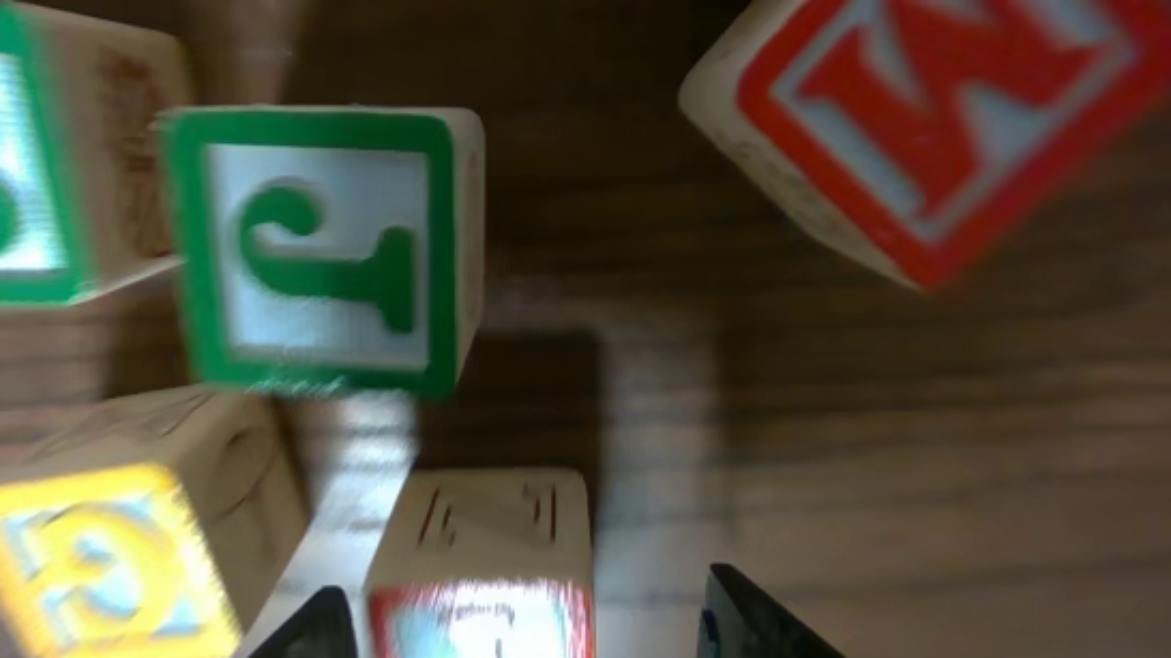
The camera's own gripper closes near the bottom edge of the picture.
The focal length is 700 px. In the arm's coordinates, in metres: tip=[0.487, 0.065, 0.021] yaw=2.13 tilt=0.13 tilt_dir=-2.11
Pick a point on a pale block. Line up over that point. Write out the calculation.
Pale block: pixel (131, 534)
Spot straight below the gripper: (506, 637)
Offset right in the picture ≈ -0.047 m
Offset up in the picture ≈ 0.018 m
Picture right, in the arm's axes = (cos(yaw), sin(yaw)) = (cos(2.13), sin(2.13)) = (-0.531, 0.848)
Picture up, in the arm's axes = (-sin(yaw), cos(yaw)) = (-0.848, -0.531)
Move = offset right * picture right + offset up * picture up = -0.047 * (-0.531, 0.848) + 0.018 * (-0.848, -0.531) = (0.010, -0.049) m
New position = tip + move = (0.487, 0.065) + (0.010, -0.049) = (0.497, 0.016) m
Length of the move = sqrt(0.010^2 + (-0.049)^2) = 0.050 m
Lined up to begin with (within 0.02 m)? 0.050 >= 0.02, so no
